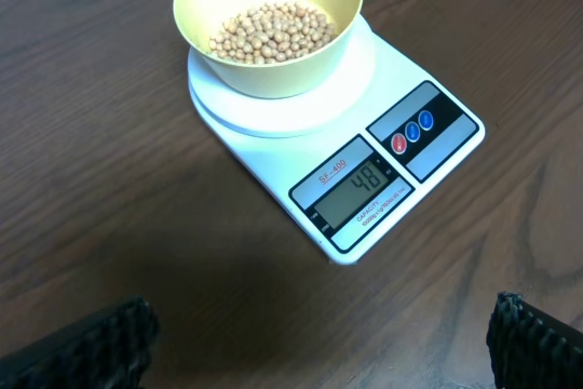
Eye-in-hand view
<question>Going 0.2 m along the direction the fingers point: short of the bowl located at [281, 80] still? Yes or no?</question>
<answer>no</answer>
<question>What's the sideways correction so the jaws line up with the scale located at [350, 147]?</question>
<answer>right 1.8 cm</answer>
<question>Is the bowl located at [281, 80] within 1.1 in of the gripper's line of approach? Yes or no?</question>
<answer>no</answer>
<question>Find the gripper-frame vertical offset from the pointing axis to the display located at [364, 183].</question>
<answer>down 2.4 cm</answer>
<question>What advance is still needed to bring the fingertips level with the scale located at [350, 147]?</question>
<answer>~16.2 cm</answer>
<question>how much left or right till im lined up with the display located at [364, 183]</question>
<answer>right 2.7 cm</answer>
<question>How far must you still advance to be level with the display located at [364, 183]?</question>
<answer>~14.4 cm</answer>
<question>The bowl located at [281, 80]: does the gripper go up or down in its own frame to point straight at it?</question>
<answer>up</answer>
